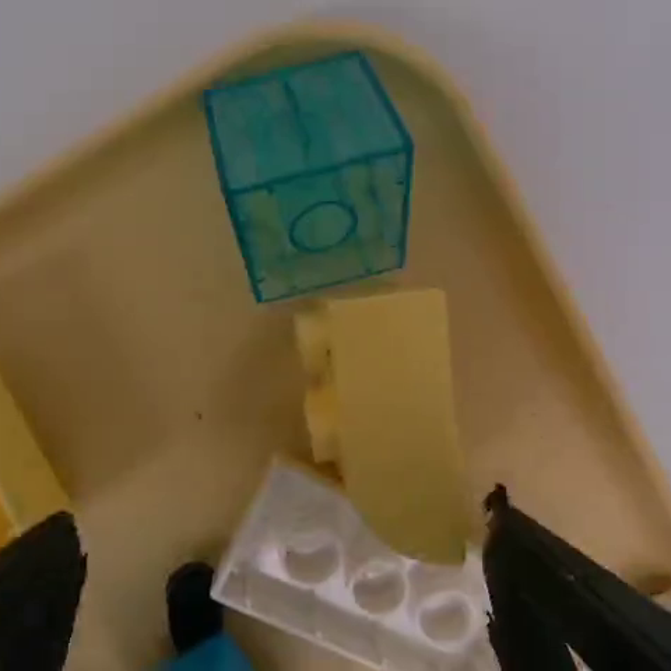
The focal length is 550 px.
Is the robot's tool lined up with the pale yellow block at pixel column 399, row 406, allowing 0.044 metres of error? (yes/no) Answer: Yes.
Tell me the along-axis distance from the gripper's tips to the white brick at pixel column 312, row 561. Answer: 1.2 centimetres.
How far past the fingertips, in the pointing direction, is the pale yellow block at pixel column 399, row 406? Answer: 0.7 centimetres.
